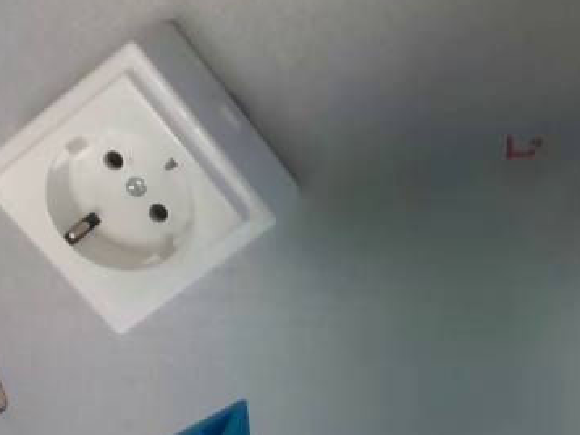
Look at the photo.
Q1. what is distance of the white wall socket at [142, 178] to the camera
[mm] A rough figure will do.
A1. 291

Q2. With the gripper opened to 55 mm, will the white wall socket at [142, 178] fit between the fingers?
A2. No

